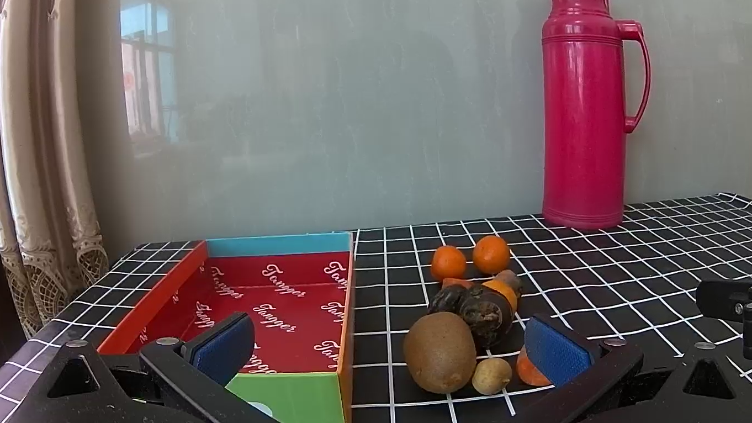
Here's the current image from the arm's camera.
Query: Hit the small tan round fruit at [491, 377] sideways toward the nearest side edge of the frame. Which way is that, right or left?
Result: right
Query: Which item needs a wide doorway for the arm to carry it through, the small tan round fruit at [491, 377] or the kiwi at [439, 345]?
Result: the kiwi
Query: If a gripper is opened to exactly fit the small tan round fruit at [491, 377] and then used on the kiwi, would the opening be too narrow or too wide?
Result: too narrow
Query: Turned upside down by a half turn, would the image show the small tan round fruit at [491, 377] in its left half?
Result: yes
